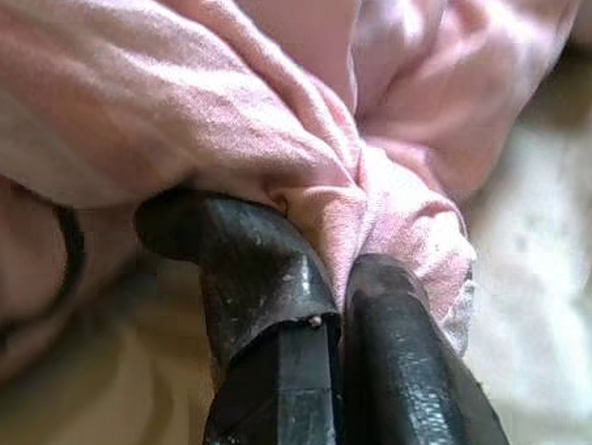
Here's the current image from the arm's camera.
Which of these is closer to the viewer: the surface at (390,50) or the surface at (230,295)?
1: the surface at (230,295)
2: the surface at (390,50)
1: the surface at (230,295)
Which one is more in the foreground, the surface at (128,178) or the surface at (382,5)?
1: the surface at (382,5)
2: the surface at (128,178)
2: the surface at (128,178)
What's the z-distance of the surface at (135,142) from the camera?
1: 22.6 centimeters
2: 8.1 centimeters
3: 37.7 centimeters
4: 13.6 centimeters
2: 8.1 centimeters
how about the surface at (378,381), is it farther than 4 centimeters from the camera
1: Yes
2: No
1: Yes
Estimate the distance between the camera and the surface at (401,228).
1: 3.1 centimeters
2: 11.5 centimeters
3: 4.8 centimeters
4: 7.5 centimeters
2: 11.5 centimeters
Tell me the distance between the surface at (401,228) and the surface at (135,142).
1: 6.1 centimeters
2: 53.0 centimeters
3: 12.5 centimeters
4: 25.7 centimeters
1: 6.1 centimeters
